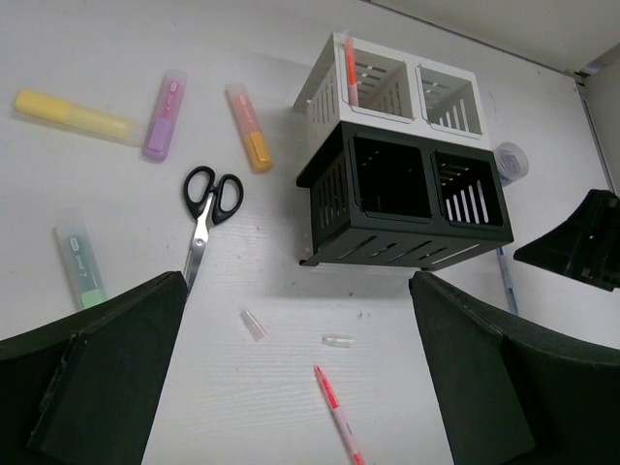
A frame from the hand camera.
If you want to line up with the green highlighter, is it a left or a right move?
left
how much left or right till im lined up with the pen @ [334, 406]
right: 1.1 inches
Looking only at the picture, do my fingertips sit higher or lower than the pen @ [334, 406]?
higher
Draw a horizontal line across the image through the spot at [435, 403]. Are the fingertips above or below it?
above
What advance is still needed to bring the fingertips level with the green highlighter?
about 5.1 inches
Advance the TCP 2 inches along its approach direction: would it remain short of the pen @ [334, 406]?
no
